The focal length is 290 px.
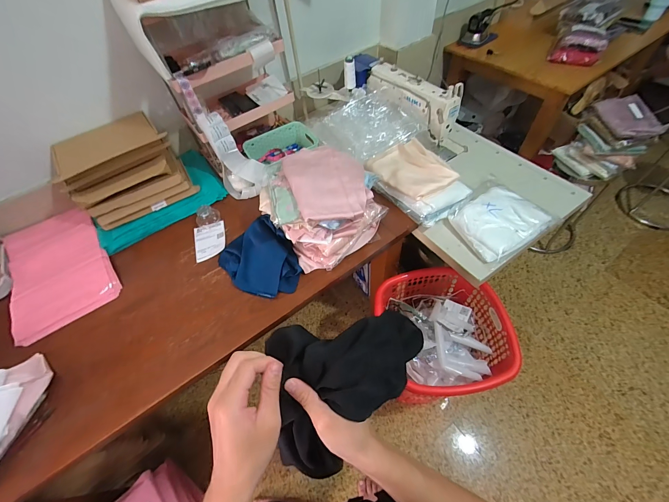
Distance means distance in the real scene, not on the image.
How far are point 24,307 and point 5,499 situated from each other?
1.613ft

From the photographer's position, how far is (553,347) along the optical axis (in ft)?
4.80

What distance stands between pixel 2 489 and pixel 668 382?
2.35m

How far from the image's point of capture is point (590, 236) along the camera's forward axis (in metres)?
1.79

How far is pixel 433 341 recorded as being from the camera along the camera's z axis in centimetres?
105.4

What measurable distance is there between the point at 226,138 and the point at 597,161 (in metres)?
1.62

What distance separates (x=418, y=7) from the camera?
1.37 metres

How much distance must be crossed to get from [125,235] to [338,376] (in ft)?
3.24

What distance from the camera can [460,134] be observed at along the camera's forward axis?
1262 millimetres

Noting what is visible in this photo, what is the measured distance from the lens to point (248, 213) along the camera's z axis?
1.05m

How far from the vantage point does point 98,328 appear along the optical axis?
2.747ft

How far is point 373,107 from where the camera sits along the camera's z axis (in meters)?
1.19

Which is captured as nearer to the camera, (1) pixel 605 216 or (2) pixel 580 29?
(2) pixel 580 29

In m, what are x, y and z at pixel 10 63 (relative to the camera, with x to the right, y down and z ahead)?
(-1.081, -0.627, 0.984)

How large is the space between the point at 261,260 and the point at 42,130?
3.449 ft

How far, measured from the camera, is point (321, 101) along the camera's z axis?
1482 mm

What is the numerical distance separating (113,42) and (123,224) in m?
0.57

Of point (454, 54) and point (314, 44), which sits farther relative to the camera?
point (454, 54)

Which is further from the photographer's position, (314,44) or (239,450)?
(314,44)

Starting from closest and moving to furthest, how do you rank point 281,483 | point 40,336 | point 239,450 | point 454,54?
point 239,450 < point 40,336 < point 281,483 < point 454,54

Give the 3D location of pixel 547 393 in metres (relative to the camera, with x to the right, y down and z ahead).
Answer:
(0.973, 0.649, 1.344)

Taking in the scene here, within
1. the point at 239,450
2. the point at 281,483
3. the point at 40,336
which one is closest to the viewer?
the point at 239,450

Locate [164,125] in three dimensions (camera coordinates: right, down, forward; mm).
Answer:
(-657, -486, 1139)
